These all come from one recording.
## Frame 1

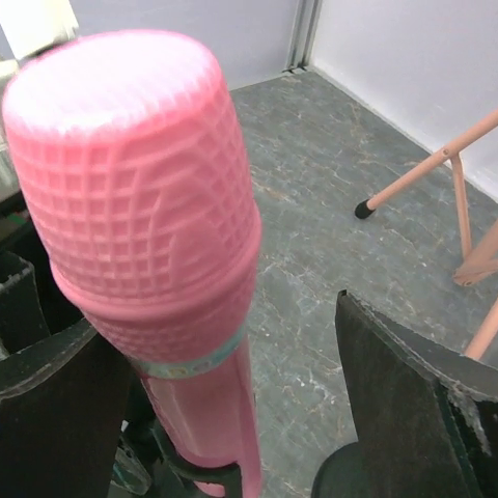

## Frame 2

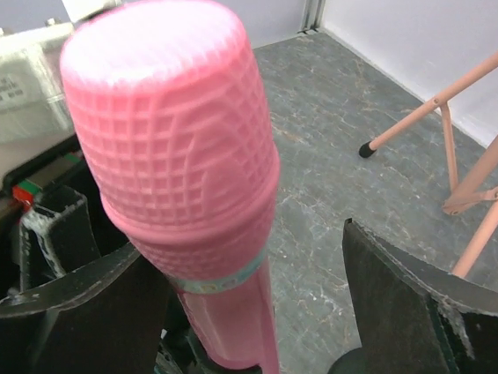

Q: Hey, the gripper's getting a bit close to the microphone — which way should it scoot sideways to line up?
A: left
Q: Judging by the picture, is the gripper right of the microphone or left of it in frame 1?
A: right
